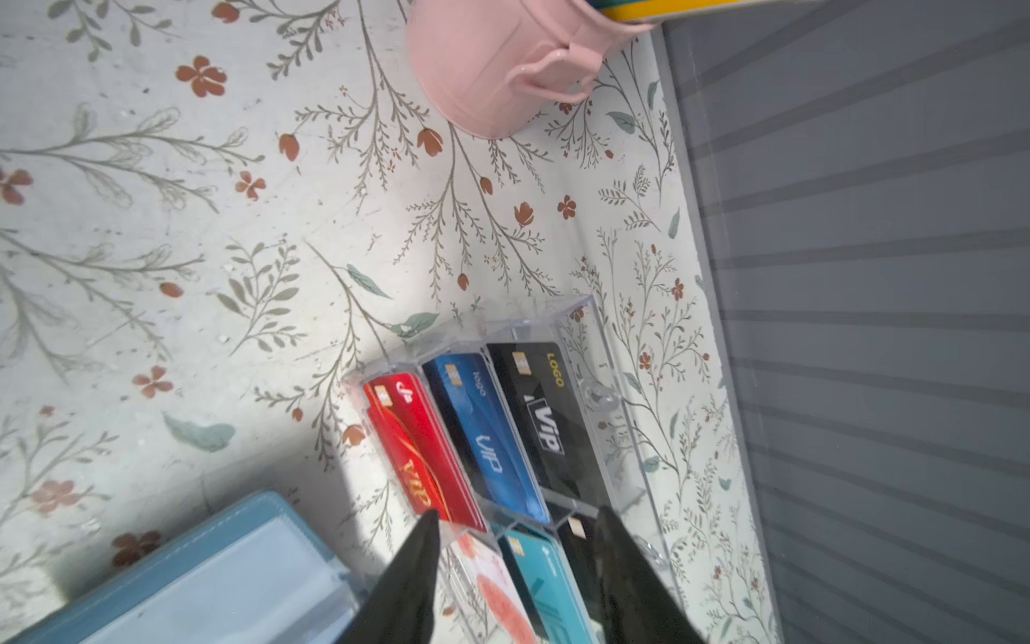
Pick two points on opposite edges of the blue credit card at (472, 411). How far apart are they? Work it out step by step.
True size ~ 8.6 cm
Edges: (448, 354), (514, 511)
Size in pixels = sqrt((514 - 448)**2 + (511 - 354)**2) = 170 px
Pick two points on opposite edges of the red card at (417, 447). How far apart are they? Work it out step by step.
True size ~ 8.4 cm
Edges: (384, 375), (452, 522)
Size in pixels = sqrt((452 - 384)**2 + (522 - 375)**2) = 162 px
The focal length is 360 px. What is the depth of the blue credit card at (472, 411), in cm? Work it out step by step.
Depth = focal length * true size / size in pixels = 360 * 8.6 / 170 = 18.2 cm
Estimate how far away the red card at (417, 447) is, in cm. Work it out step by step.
Depth = focal length * true size / size in pixels = 360 * 8.4 / 162 = 18.7 cm
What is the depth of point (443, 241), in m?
0.225
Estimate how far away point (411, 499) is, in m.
0.206
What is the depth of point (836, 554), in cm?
41.9
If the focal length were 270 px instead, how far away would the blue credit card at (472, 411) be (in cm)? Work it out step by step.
Depth = focal length * true size / size in pixels = 270 * 8.6 / 170 = 13.7 cm
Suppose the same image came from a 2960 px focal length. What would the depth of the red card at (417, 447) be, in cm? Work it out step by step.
Depth = focal length * true size / size in pixels = 2960 * 8.4 / 162 = 153.5 cm
